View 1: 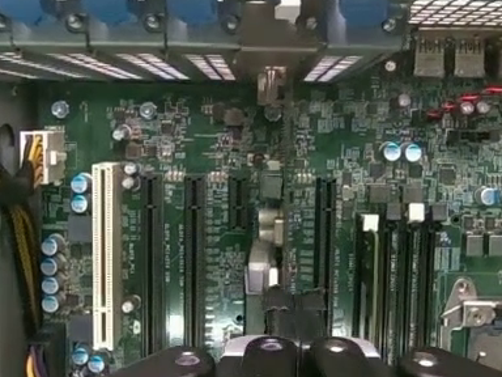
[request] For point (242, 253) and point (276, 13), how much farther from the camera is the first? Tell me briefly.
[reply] The additional distance from the camera to point (242, 253), beyond point (276, 13), is 4.6 inches.
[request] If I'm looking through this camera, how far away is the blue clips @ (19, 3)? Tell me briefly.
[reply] From the viewpoint of this photo, the blue clips @ (19, 3) is 4.8 inches away.
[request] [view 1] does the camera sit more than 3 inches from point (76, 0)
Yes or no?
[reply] Yes
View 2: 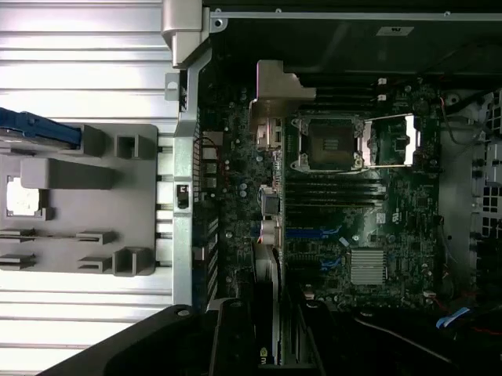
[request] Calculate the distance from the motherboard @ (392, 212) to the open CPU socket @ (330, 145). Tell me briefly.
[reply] The distance from the motherboard @ (392, 212) to the open CPU socket @ (330, 145) is 4.7 inches.
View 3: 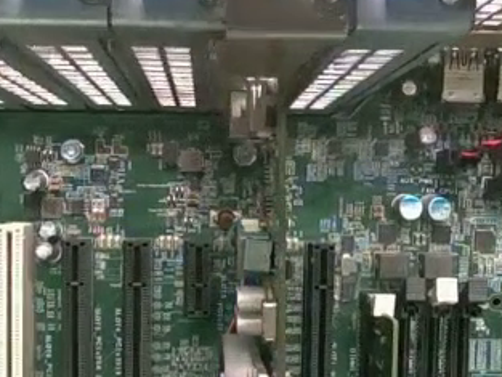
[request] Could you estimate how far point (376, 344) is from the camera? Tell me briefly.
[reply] Point (376, 344) is at a depth of 8.0 inches.
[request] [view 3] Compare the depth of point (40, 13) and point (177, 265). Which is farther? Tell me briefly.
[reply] Given point (40, 13) and point (177, 265), the farther one from the lens is point (177, 265).
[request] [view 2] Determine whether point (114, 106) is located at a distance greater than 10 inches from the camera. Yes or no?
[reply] Yes
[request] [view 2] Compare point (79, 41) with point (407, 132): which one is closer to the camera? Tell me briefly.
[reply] Of point (79, 41) and point (407, 132), nearest the camera position is point (407, 132).
